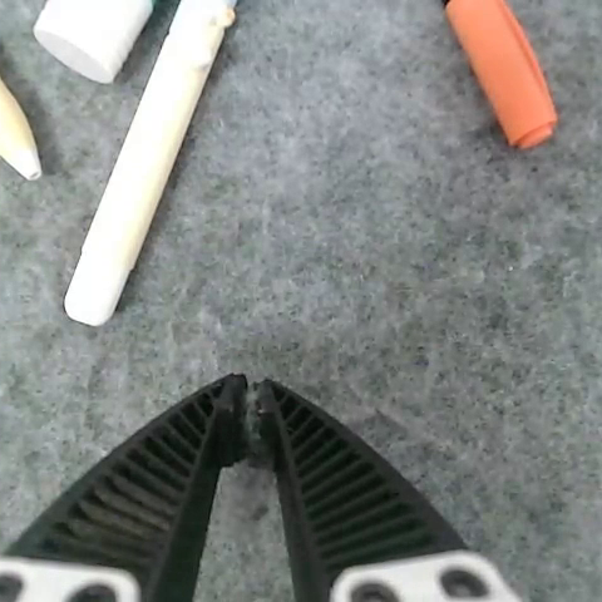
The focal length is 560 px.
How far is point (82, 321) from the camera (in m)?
0.138
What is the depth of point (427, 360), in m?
0.140
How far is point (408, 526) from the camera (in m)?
0.087
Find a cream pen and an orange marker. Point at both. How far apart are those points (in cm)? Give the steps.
Cream pen: pixel (143, 163), depth: about 13.4 cm
Orange marker: pixel (502, 69), depth: about 13.8 cm
Gap in the image plane: about 8.9 cm
Depth gap = 13.8 - 13.4 = 0.4 cm
Distance = sqrt(gap in the image plane^2 + depth gap^2) = sqrt(8.9^2 + 0.4^2) = 8.9 cm
